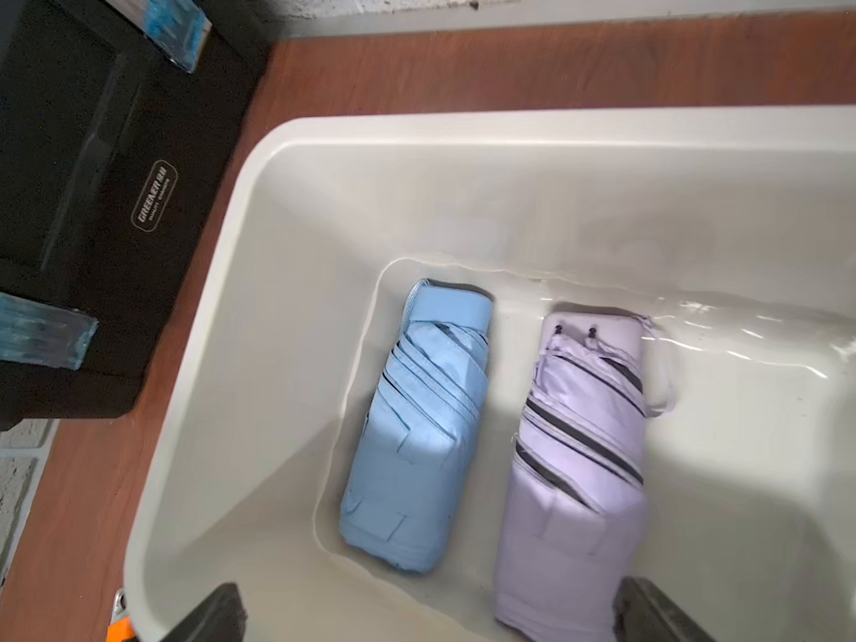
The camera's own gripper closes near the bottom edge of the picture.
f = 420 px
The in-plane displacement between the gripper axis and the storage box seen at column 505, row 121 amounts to 2cm right and 9cm up.
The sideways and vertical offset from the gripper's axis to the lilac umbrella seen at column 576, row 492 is 7cm right and 6cm down.
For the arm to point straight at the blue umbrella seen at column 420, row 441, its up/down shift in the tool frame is 6cm down.
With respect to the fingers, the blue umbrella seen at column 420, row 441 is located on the left.
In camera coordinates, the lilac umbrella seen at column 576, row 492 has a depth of 21cm.
